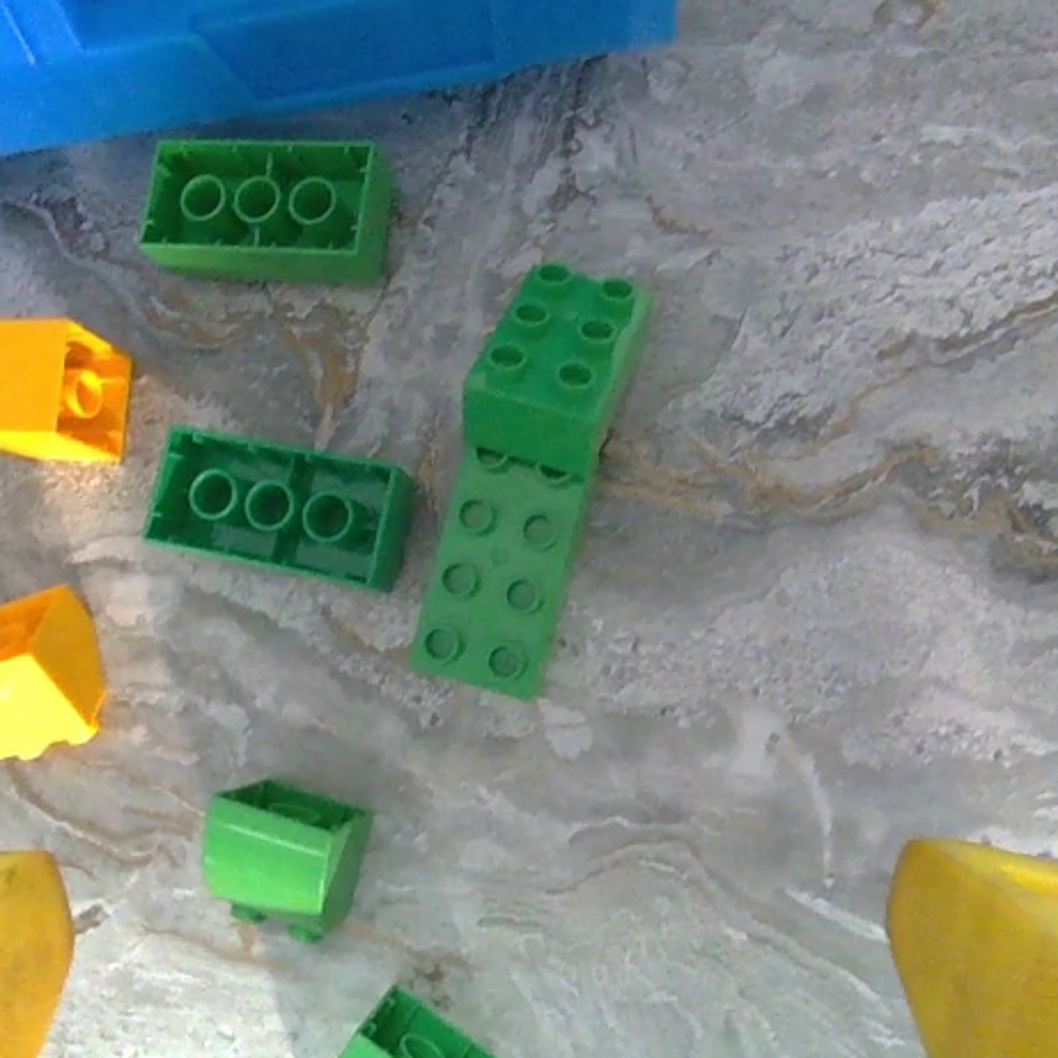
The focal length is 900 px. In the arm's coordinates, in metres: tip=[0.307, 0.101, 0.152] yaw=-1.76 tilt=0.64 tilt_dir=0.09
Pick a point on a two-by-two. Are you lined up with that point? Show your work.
Two-by-two: pixel (558, 349)
Spot straight below the gripper: (590, 783)
Gap right in the picture ≈ -0.001 m
Gap up in the picture ≈ 0.100 m
Picture right, in the arm's axes = (cos(yaw), sin(yaw)) = (cos(-1.76), sin(-1.76)) = (-0.188, -0.982)
Picture up, in the arm's axes = (-sin(yaw), cos(yaw)) = (0.982, -0.188)
Move = gap right × picture right + gap up × picture up = -0.001 × (-0.188, -0.982) + 0.100 × (0.982, -0.188) = (0.098, -0.018) m
Target = tip + move = (0.307, 0.101) + (0.098, -0.018) = (0.405, 0.083) m
Distance to move = √(0.098² + (-0.018)²) = 0.100 m
Lined up (within 0.02 m)? 0.100 ≥ 0.02, so no
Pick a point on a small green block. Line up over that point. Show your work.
Small green block: pixel (288, 857)
Spot straight below the gripper: (590, 783)
Gap right in the picture ≈ -0.067 m
Gap up in the picture ≈ -0.015 m
Picture right, in the arm's axes = (cos(yaw), sin(yaw)) = (cos(-1.76), sin(-1.76)) = (-0.188, -0.982)
Picture up, in the arm's axes = (-sin(yaw), cos(yaw)) = (0.982, -0.188)
Move = gap right × picture right + gap up × picture up = -0.067 × (-0.188, -0.982) + (-0.015) × (0.982, -0.188) = (-0.002, 0.069) m
Target = tip + move = (0.307, 0.101) + (-0.002, 0.069) = (0.305, 0.170) m
Distance to move = √((-0.002)² + 0.069²) = 0.069 m
Already lined up (within 0.02 m)? 0.069 ≥ 0.02, so no
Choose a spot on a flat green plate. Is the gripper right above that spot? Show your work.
Flat green plate: pixel (496, 586)
Spot straight below the gripper: (590, 783)
Gap right in the picture ≈ -0.019 m
Gap up in the picture ≈ 0.047 m
Picture right, in the arm's axes = (cos(yaw), sin(yaw)) = (cos(-1.76), sin(-1.76)) = (-0.188, -0.982)
Picture up, in the arm's axes = (-sin(yaw), cos(yaw)) = (0.982, -0.188)
Move = gap right × picture right + gap up × picture up = -0.019 × (-0.188, -0.982) + 0.047 × (0.982, -0.188) = (0.050, 0.010) m
Target = tip + move = (0.307, 0.101) + (0.050, 0.010) = (0.357, 0.111) m
Distance to move = √(0.050² + 0.010²) = 0.051 m
Lined up (within 0.02 m)? 0.051 ≥ 0.02, so no
